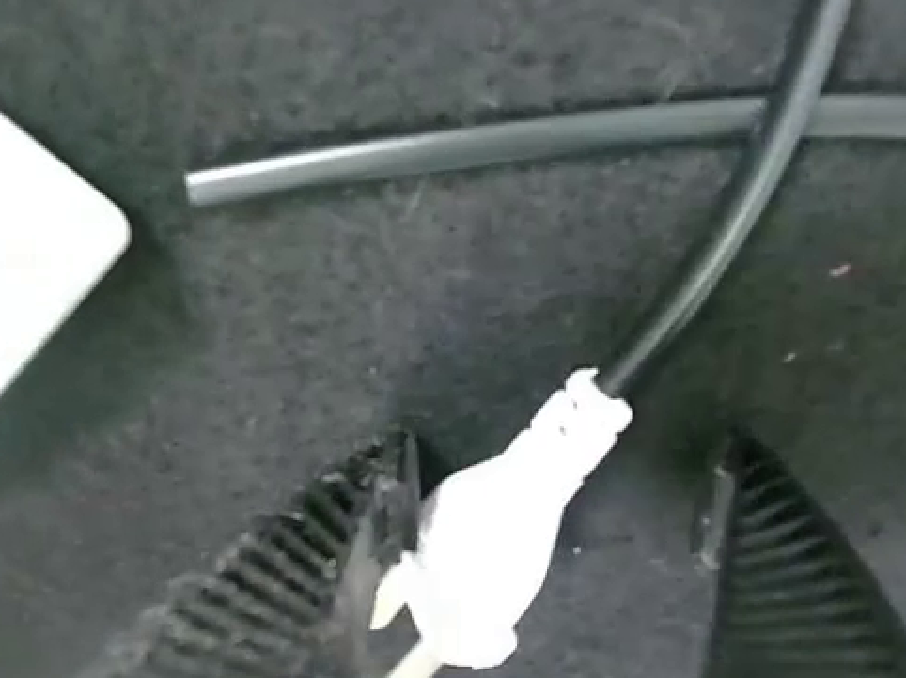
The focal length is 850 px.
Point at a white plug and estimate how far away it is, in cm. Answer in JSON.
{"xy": [491, 543], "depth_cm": 11.1}
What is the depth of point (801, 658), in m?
0.09
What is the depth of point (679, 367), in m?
0.11
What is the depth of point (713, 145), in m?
0.10
